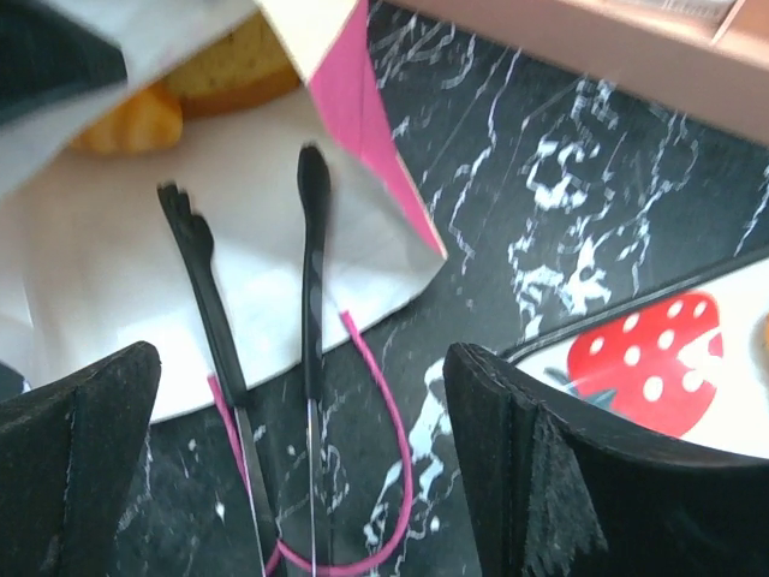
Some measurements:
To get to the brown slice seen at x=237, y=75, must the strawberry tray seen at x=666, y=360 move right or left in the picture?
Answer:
Left
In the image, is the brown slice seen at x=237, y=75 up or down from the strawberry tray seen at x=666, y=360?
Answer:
Up
